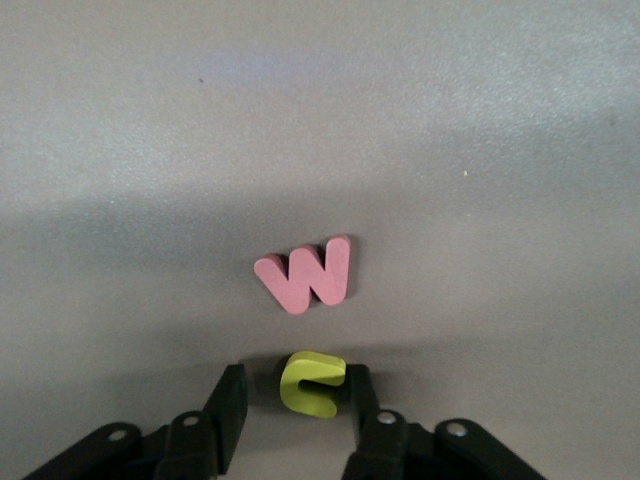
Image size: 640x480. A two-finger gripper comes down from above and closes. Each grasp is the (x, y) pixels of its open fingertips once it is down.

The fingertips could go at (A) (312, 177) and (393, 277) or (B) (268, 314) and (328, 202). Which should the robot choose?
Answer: B

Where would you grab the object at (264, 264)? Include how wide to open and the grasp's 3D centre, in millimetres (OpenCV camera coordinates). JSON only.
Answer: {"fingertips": [[292, 216], [324, 329]], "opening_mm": 46, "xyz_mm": [-5, 12, 148]}

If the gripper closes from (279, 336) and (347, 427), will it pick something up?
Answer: Yes

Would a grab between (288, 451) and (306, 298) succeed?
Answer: No

